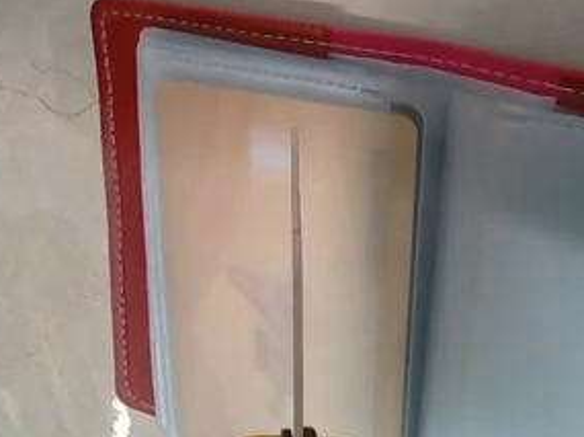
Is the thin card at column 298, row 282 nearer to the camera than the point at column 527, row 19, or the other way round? point at column 527, row 19
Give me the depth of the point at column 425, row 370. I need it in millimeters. 151
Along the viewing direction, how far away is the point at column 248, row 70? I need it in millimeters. 150
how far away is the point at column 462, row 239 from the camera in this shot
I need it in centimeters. 13.7
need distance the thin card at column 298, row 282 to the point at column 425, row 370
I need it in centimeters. 2.9
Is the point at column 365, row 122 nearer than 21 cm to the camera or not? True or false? true
